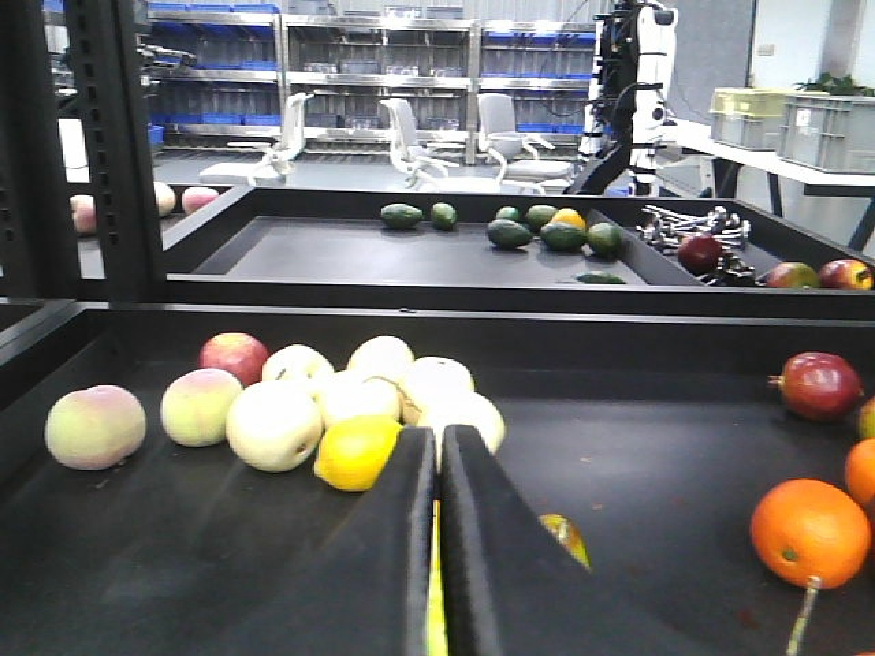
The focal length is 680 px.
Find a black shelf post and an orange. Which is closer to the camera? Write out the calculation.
Black shelf post: pixel (111, 137), depth ≈ 79.9 cm
Orange: pixel (810, 530), depth ≈ 49.0 cm
Depths: 49.0 < 79.9
Closer to the camera: orange
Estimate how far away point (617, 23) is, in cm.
236.1
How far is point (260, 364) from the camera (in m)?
0.755
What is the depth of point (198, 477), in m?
0.630
